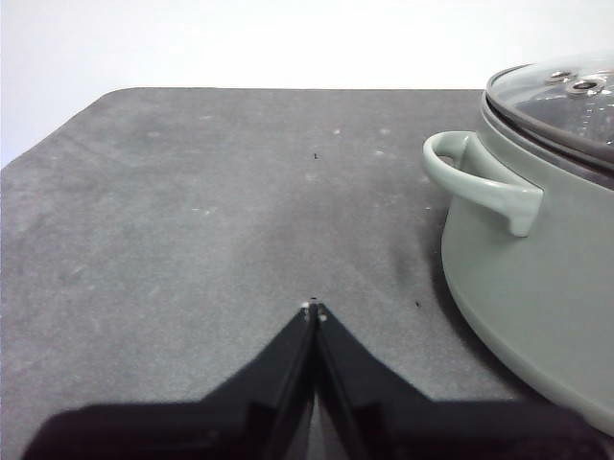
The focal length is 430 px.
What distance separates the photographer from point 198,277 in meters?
0.33

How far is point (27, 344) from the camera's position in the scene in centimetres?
27.3

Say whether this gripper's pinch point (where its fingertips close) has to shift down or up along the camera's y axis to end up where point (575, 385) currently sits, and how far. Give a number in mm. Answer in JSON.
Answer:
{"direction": "down", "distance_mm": 46}

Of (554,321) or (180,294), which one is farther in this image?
(180,294)

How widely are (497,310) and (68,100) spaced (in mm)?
781

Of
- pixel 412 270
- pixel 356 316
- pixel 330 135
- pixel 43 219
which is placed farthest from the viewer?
pixel 330 135

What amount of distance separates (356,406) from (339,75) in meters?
0.72

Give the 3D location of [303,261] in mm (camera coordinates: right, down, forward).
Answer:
(-8, 24, 345)

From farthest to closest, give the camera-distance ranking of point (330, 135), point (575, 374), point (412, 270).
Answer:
point (330, 135) → point (412, 270) → point (575, 374)

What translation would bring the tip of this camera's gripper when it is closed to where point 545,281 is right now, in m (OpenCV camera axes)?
(0.108, -0.003, 0.071)

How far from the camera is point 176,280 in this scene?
325mm

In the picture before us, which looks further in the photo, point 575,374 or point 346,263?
point 346,263

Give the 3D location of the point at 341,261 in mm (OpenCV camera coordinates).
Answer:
(21, 24, 346)

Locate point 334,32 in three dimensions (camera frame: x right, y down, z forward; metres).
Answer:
(0.032, -0.318, 0.700)

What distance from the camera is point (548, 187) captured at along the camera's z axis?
0.19m

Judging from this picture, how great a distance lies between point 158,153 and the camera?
515 millimetres

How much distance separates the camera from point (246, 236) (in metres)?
0.37

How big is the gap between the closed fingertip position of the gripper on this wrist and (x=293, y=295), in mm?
181

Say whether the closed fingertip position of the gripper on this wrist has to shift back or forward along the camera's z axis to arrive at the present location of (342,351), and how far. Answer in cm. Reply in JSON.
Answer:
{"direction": "back", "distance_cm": 3.5}

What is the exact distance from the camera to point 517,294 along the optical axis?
0.22 m

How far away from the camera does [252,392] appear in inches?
3.20

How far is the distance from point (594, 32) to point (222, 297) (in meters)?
0.75

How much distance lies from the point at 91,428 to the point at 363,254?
12.11 inches

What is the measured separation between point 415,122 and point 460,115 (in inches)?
3.00

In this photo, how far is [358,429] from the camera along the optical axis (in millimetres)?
69

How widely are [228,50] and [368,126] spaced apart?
11.27 inches
